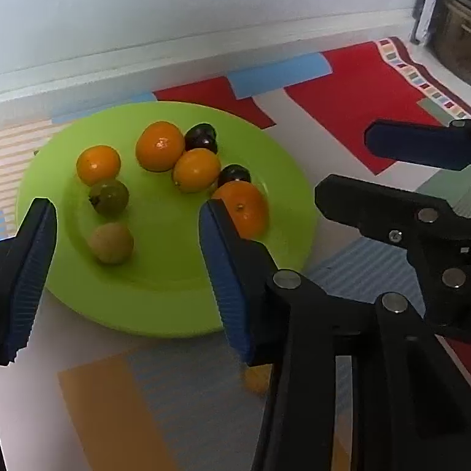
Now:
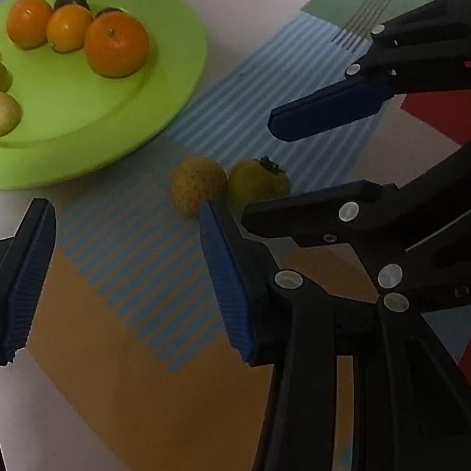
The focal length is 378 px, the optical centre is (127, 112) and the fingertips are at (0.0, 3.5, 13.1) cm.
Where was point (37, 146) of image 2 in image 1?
[143, 288]
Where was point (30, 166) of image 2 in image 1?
[130, 308]
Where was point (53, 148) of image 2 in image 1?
[155, 298]
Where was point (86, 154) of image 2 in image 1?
[188, 318]
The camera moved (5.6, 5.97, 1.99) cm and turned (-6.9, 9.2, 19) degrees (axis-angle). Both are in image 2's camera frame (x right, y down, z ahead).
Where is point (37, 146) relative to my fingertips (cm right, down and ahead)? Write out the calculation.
In image 1: (143, 288)
Lens distortion: too large to triangulate
Depth ≈ 21.1 cm
Right of the camera = (x − centre x) × depth / focal length = (37 − 127) × 21.1 / 378 = -5.0 cm
Down from the camera = (y − centre y) × depth / focal length = (146 − 112) × 21.1 / 378 = 1.9 cm
Offset = (right, down, depth) − fingertips = (-5.0, 1.9, 21.1) − (0.0, 3.5, 13.1) = (-5.0, -1.6, 8.0) cm
Would closing now pinch that exact spot? no
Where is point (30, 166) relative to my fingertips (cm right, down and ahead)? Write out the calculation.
In image 1: (130, 308)
Lens distortion: too large to triangulate
Depth ≈ 19.4 cm
Right of the camera ≈ -5.1 cm
Down from the camera ≈ 2.9 cm
Offset = (right, down, depth) − fingertips = (-5.1, 2.9, 19.4) − (0.0, 3.5, 13.1) = (-5.1, -0.6, 6.3) cm
Would closing now pinch that exact spot? no
